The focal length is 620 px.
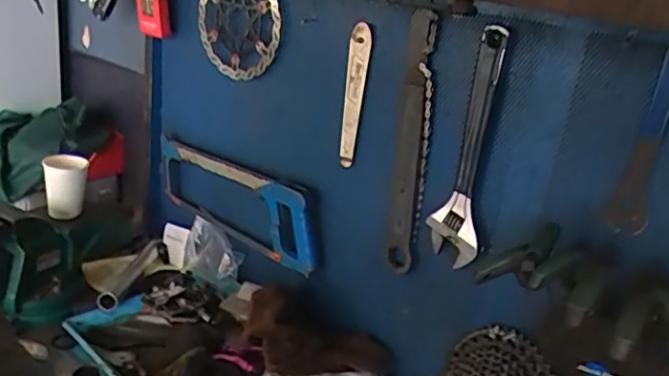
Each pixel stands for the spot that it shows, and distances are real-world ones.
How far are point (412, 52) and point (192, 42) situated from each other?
1.402 feet

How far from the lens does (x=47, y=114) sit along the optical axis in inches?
49.41

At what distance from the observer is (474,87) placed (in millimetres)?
718

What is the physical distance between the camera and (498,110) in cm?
71.2

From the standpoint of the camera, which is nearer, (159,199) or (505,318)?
(505,318)

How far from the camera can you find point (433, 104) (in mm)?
761

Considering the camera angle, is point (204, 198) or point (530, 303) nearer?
point (530, 303)

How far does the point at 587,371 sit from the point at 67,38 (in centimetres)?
122.4

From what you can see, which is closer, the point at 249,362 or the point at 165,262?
the point at 249,362

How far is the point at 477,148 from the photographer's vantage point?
0.746 meters

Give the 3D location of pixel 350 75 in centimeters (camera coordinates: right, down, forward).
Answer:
(2.1, -15.1, 83.3)

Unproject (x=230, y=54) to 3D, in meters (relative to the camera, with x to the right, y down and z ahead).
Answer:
(-0.162, -0.208, 0.968)

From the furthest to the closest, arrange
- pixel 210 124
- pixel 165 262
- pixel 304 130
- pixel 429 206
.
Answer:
pixel 165 262 → pixel 210 124 → pixel 304 130 → pixel 429 206

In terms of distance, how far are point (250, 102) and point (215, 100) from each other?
88 millimetres

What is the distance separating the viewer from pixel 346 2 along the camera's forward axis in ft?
2.633

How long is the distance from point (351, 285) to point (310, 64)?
1.082 feet

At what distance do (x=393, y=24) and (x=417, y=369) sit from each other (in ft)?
1.563

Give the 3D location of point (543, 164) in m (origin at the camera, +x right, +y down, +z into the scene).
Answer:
(0.237, -0.027, 0.704)

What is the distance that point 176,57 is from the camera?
107.0 centimetres

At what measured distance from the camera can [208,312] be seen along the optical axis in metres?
1.007

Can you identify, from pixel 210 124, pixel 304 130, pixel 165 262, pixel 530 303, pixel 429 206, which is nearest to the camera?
pixel 530 303

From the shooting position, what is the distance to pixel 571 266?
1.984 ft

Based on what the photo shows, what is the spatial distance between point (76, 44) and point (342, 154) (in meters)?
0.791
